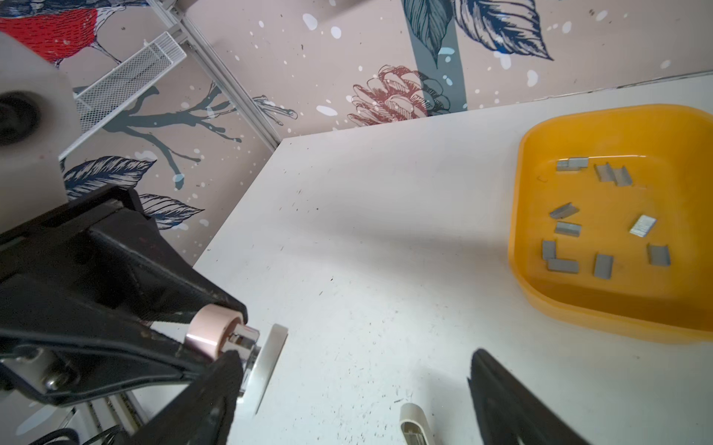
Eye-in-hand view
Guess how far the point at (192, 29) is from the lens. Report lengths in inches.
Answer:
Around 25.8 in.
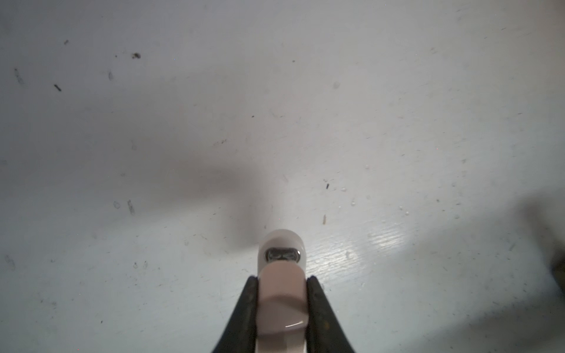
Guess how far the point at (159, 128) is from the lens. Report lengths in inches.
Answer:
Around 6.1 in.
